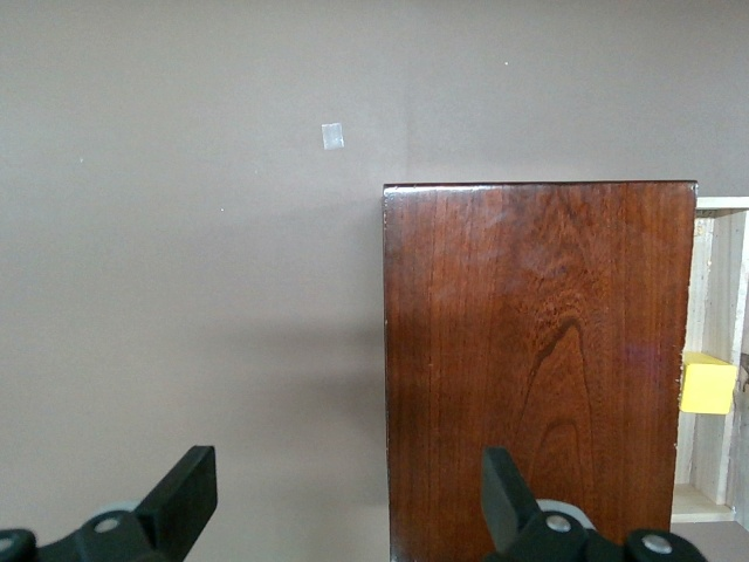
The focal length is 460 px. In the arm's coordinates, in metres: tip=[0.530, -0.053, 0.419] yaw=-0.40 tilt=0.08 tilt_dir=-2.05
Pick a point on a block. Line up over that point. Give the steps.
Block: at (708, 384)
Where the gripper would land: (372, 280)
Gap right in the picture ≈ 0.324 m
Gap up in the picture ≈ -0.082 m
Picture right, in the arm's axes = (cos(yaw), sin(yaw)) = (cos(-0.40), sin(-0.40)) = (0.921, -0.389)
Picture up, in the arm's axes = (-sin(yaw), cos(yaw)) = (0.389, 0.921)
Move = gap right × picture right + gap up × picture up = 0.324 × (0.921, -0.389) + (-0.082) × (0.389, 0.921) = (0.267, -0.202) m
Target = tip + move = (0.530, -0.053) + (0.267, -0.202) = (0.797, -0.255) m
Distance to move = √(0.267² + (-0.202)²) = 0.335 m
Lined up already (within 0.02 m)? 0.335 ≥ 0.02, so no
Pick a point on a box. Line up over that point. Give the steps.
Box: at (540, 364)
Where the gripper would land: (372, 280)
Gap right in the picture ≈ 0.146 m
Gap up in the picture ≈ -0.044 m
Picture right, in the arm's axes = (cos(yaw), sin(yaw)) = (cos(-0.40), sin(-0.40)) = (0.921, -0.389)
Picture up, in the arm's axes = (-sin(yaw), cos(yaw)) = (0.389, 0.921)
Move = gap right × picture right + gap up × picture up = 0.146 × (0.921, -0.389) + (-0.044) × (0.389, 0.921) = (0.117, -0.097) m
Target = tip + move = (0.530, -0.053) + (0.117, -0.097) = (0.647, -0.150) m
Distance to move = √(0.117² + (-0.097)²) = 0.152 m
Lined up already (within 0.02 m)? 0.152 ≥ 0.02, so no
